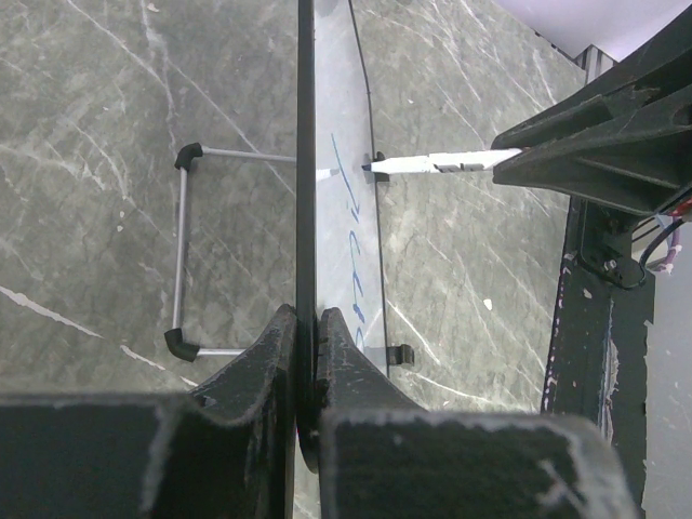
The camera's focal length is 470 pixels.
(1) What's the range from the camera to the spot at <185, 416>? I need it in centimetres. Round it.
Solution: 4 centimetres.
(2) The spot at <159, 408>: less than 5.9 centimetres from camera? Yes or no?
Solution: Yes.
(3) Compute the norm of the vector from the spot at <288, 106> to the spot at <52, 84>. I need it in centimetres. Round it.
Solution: 18 centimetres.
